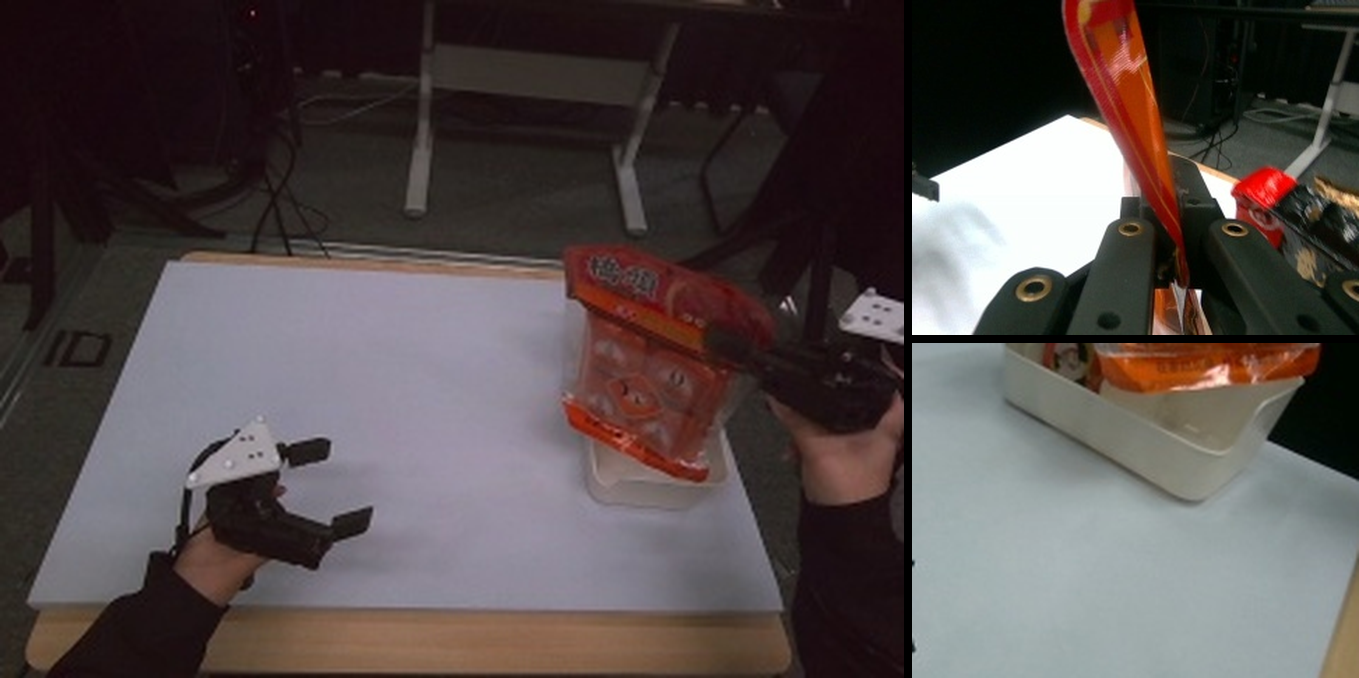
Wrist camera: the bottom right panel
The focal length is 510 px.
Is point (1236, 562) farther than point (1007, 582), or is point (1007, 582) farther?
point (1236, 562)

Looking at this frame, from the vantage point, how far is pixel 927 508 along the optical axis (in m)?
0.310

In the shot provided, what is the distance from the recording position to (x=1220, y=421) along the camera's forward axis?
0.497 metres

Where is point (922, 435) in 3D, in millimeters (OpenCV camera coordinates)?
(-163, -58, 378)

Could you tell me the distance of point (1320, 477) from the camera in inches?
20.51

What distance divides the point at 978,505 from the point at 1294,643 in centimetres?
21.7

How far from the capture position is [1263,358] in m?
0.370

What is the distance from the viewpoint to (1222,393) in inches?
19.08

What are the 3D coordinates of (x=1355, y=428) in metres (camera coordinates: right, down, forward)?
(0.223, -0.083, 0.546)

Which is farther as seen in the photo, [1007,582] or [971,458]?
[971,458]

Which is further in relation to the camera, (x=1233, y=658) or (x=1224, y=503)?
(x=1224, y=503)

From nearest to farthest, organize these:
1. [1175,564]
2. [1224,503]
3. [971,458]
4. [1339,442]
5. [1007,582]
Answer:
[1007,582]
[1175,564]
[971,458]
[1224,503]
[1339,442]

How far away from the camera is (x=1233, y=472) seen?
437 mm

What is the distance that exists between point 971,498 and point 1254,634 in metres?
0.200

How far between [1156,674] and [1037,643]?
0.063 metres

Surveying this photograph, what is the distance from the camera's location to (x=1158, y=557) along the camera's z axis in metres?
0.339

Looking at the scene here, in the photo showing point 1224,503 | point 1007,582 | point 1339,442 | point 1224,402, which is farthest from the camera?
point 1339,442

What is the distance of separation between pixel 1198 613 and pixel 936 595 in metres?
0.152

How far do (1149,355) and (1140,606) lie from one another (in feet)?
0.547

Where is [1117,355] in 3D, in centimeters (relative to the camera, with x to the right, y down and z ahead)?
(-1.3, -10.2, 34.3)

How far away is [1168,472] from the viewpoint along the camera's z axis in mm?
397

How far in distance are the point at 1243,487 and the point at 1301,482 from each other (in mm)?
74

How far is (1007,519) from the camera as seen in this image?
0.324 metres
